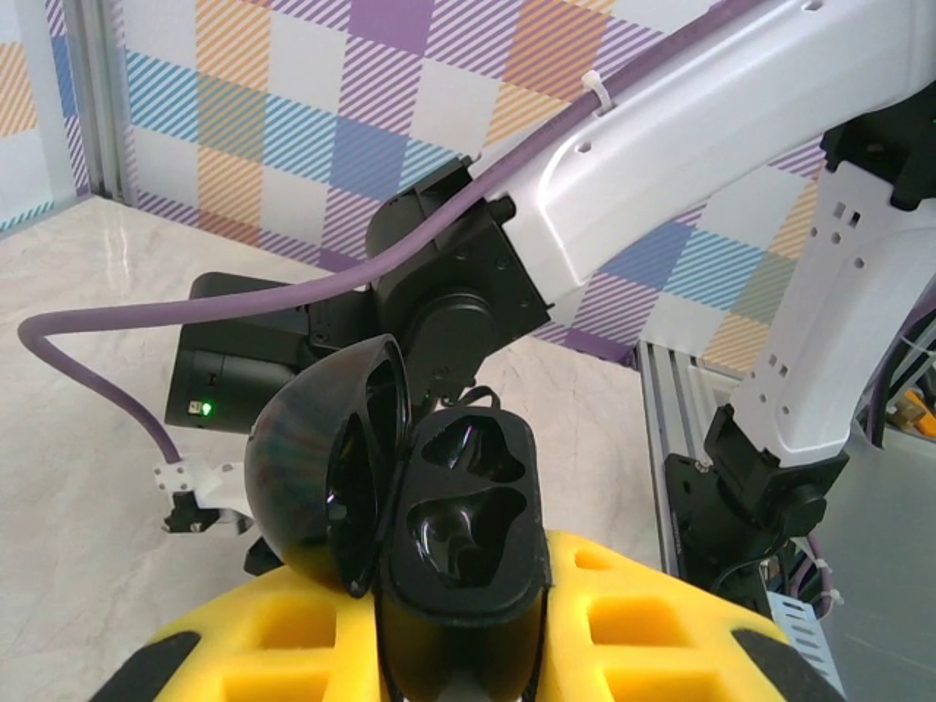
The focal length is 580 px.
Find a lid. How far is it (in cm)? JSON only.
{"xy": [326, 439], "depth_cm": 6.8}
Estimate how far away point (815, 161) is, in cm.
60.3
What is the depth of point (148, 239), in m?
0.660
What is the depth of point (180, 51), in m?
0.666
